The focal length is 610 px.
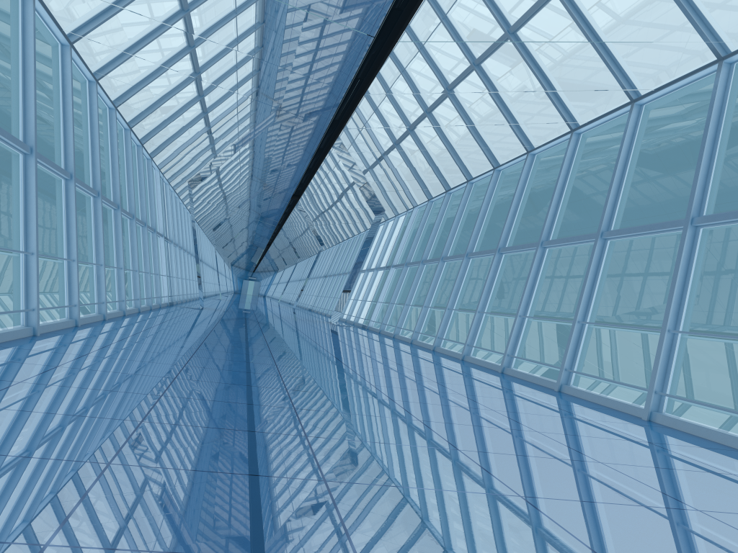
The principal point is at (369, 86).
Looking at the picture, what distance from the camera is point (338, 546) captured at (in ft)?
7.17

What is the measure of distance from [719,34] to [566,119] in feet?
12.8

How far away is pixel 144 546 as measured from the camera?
2.00 m

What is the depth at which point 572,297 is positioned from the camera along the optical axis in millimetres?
33185

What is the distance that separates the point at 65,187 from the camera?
9863 mm

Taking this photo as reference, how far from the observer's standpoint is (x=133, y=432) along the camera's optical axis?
343 cm

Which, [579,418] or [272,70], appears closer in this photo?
[579,418]

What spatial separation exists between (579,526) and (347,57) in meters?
5.33

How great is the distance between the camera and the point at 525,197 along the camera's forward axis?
35.4 meters

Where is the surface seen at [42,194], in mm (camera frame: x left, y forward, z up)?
(12704, 23718, -4211)

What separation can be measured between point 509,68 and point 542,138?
504 cm

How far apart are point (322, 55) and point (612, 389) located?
3381 cm

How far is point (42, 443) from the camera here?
301 cm

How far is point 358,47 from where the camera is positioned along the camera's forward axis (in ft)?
23.0

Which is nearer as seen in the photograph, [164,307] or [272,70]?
[272,70]

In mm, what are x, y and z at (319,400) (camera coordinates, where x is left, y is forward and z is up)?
(425, 5254, -2708)

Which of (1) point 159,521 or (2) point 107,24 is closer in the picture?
(1) point 159,521

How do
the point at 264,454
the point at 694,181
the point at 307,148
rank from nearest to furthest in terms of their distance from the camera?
the point at 264,454
the point at 694,181
the point at 307,148

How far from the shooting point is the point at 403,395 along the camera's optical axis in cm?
618

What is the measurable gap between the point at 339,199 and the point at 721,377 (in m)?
32.1

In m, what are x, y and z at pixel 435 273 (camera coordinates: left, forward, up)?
(-1.80, 16.52, -5.08)

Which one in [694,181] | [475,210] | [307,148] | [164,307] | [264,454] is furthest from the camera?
[475,210]

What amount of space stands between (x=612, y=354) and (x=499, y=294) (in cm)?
886
